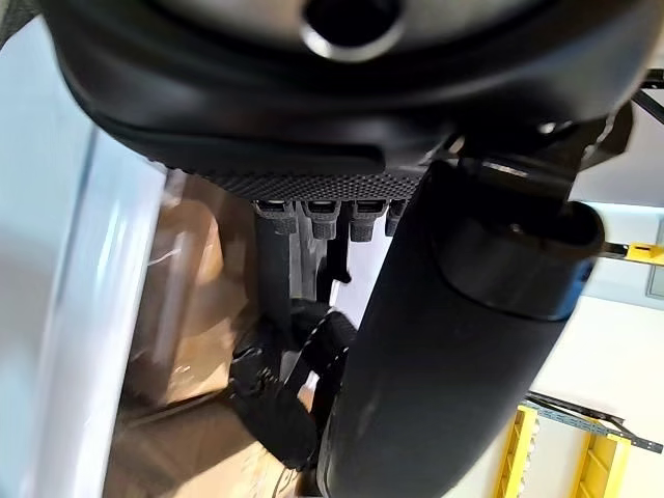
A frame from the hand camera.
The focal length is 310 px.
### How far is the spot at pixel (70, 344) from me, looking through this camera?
8.3 centimetres or so.

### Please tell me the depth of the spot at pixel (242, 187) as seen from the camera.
The depth is 7.6 centimetres.

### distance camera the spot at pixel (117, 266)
Close to 9.0 centimetres.

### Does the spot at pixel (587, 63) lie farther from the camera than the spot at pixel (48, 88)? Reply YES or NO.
NO

